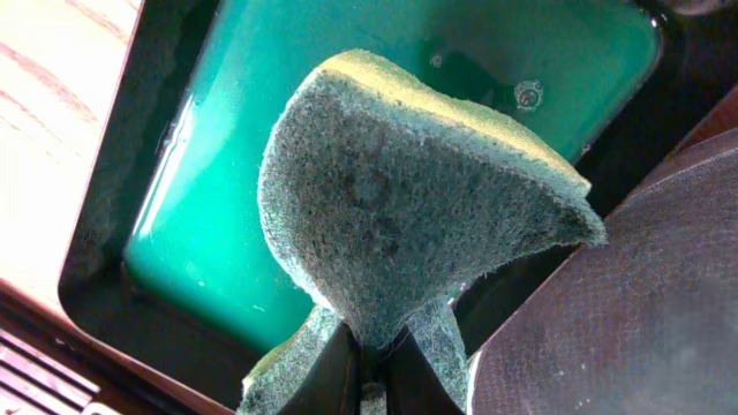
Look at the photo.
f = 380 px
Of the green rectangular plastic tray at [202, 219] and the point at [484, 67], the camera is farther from the green rectangular plastic tray at [202, 219].
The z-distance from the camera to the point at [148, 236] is 22 centimetres.
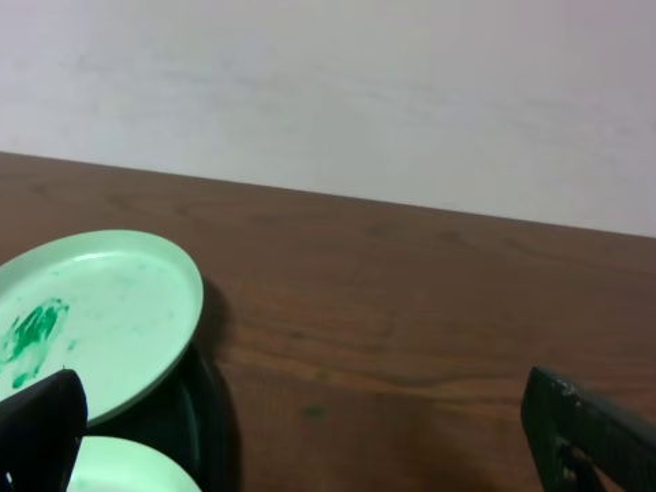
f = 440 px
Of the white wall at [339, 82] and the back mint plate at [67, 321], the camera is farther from the white wall.
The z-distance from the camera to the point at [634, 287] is 48 centimetres.
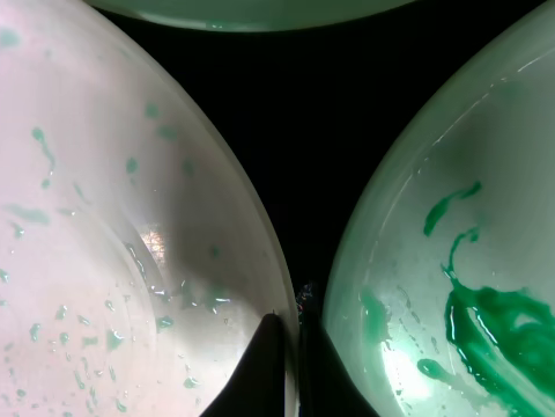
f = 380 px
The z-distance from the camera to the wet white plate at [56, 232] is 10 centimetres.
